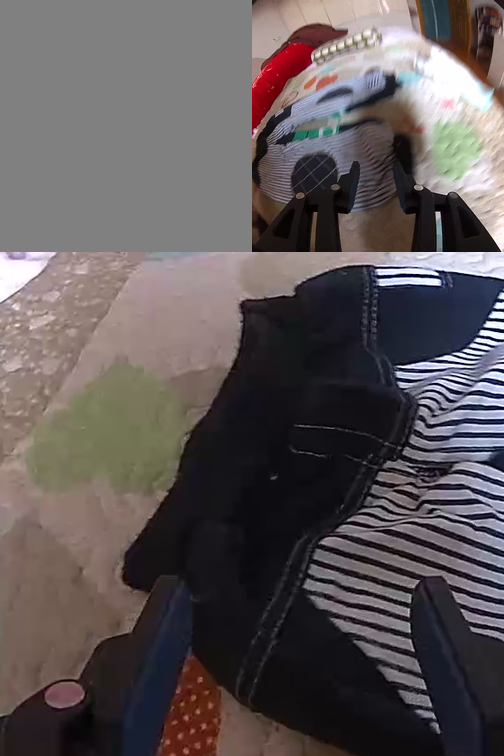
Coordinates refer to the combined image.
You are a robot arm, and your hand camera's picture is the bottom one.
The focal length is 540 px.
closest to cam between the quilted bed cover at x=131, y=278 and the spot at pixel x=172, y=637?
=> spot at pixel x=172, y=637
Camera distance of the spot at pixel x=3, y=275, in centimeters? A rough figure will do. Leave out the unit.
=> 35
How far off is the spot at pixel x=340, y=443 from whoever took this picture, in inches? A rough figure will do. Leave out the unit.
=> 9
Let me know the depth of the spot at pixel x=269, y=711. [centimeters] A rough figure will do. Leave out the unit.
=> 17
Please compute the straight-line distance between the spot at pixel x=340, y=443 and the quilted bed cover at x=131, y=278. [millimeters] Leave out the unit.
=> 202
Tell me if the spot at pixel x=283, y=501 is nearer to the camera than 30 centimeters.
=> Yes
